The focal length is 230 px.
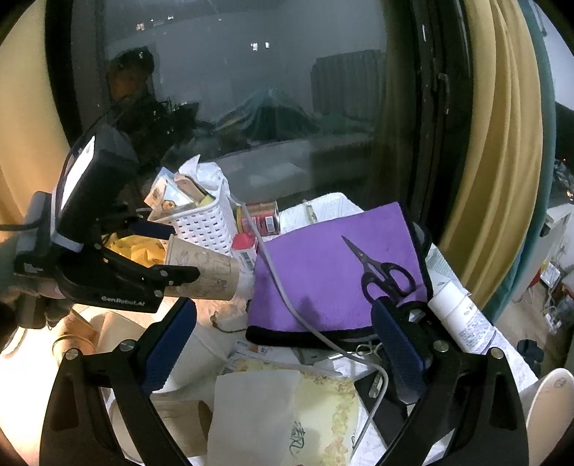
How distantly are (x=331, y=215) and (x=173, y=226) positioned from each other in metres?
0.266

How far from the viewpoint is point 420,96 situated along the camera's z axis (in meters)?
0.513

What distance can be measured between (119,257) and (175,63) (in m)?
0.362

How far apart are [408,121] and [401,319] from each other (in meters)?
0.756

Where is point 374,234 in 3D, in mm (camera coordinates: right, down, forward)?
(111, 2, 272)

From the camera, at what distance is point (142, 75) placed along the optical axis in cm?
26.3

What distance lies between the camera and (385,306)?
3.72 inches

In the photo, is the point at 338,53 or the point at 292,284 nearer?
the point at 292,284

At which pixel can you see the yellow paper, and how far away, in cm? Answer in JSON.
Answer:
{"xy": [309, 416], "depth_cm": 11.9}

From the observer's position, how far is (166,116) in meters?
0.335

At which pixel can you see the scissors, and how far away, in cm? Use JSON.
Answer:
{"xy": [383, 269], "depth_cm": 23.6}

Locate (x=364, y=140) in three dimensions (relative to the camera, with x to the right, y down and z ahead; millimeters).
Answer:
(242, -289, 641)

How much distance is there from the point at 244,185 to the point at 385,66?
58.7 centimetres

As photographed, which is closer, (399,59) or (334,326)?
(334,326)

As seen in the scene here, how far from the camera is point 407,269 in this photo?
22.6 centimetres

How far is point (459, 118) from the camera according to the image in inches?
17.86

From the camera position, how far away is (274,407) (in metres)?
0.122

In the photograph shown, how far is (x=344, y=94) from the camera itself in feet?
1.705

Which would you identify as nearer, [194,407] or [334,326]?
[194,407]
